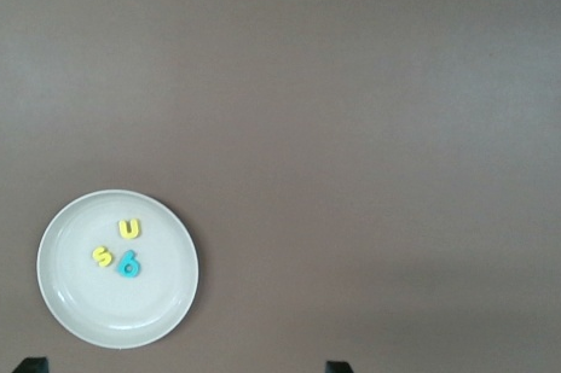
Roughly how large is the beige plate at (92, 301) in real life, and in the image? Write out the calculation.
True span: about 20.0 cm
Edge pixels: (60, 211), (175, 326)
Apparent span = sqrt((175 - 60)^2 + (326 - 211)^2) = 163 px
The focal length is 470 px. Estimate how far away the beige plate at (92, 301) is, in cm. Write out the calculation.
Depth = focal length * true span / apparent span = 470 * 20.0 / 163 = 57.7 cm
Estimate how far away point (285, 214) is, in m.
0.580
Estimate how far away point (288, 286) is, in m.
0.591
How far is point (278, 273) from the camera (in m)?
0.589
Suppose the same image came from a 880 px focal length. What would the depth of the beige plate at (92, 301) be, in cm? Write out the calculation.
Depth = focal length * true span / apparent span = 880 * 20.0 / 163 = 108.0 cm
